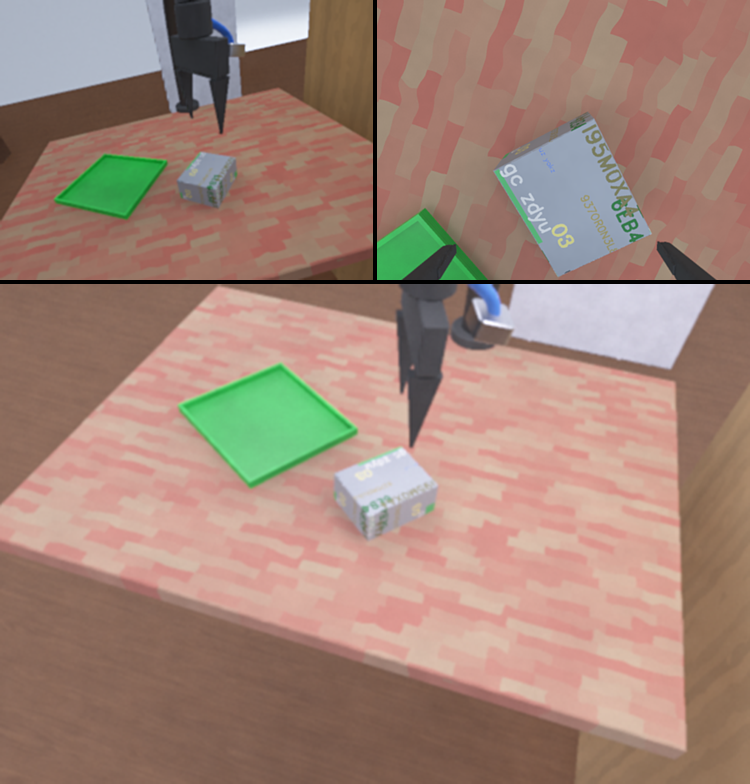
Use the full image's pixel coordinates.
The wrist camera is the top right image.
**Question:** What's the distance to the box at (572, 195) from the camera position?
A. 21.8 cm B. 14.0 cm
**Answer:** A

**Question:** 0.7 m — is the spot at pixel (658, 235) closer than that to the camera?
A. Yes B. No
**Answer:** A

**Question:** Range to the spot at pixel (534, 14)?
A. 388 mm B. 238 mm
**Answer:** B

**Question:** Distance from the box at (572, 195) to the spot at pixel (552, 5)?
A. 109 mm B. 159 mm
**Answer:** B

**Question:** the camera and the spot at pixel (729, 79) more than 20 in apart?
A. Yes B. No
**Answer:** B

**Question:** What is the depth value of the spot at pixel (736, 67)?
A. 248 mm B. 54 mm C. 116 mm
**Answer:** A

